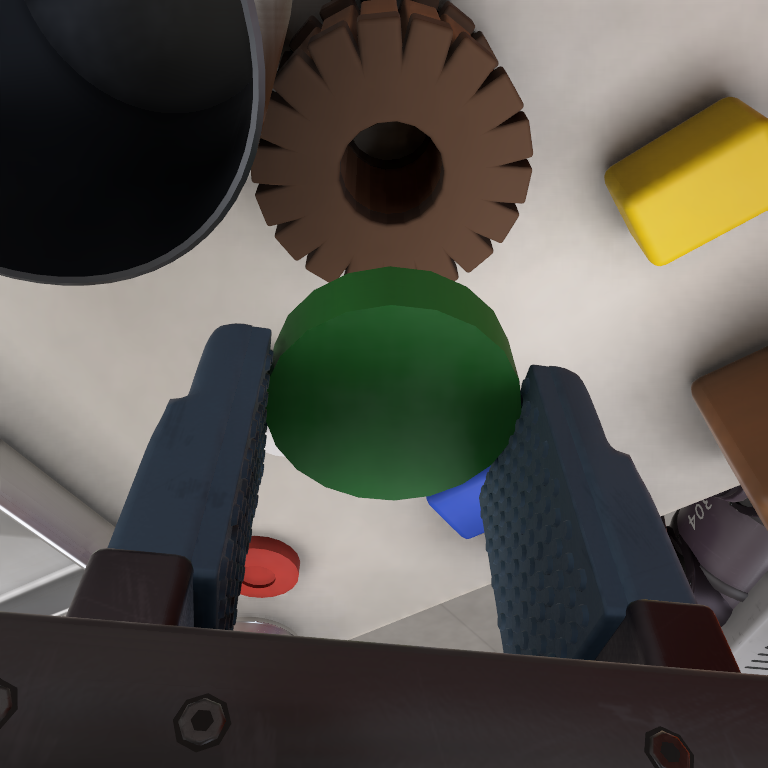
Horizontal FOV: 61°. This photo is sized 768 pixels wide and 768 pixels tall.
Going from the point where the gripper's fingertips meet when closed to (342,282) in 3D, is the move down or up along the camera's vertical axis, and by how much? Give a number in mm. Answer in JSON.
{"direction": "up", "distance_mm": 25}

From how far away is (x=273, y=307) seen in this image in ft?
0.833

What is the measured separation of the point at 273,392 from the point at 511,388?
0.142 ft

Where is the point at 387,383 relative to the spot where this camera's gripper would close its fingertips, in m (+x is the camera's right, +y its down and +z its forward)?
(0.000, -0.007, -0.013)

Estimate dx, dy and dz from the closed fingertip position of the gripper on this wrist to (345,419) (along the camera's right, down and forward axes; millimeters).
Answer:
(-8, -1, -8)

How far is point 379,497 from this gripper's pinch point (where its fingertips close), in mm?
17

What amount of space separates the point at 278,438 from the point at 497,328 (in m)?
0.046

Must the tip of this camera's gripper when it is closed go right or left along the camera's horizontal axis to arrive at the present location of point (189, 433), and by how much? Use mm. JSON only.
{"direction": "left", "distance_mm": 28}

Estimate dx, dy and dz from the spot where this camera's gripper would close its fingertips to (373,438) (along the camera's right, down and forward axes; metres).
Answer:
(-0.003, 0.003, -0.005)

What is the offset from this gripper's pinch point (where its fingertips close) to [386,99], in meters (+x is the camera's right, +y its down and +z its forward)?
(0.000, -0.076, 0.028)

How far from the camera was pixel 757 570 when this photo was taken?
0.772m

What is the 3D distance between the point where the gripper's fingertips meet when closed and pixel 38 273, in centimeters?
7.6

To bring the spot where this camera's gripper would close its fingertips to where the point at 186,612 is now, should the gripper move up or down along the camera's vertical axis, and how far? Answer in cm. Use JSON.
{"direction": "down", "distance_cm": 1.9}

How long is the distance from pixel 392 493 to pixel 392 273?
47 mm

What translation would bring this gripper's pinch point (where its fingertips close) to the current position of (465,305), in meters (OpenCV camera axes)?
(0.014, -0.021, -0.017)

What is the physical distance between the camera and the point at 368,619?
0.391 metres

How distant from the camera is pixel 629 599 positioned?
0.083 meters

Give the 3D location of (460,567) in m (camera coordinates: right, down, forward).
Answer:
(0.042, 0.101, 0.360)

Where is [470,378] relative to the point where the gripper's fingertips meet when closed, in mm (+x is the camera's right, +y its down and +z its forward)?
(15, -8, -14)

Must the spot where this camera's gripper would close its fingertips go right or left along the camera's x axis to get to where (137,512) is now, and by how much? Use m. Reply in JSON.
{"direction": "left", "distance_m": 0.031}
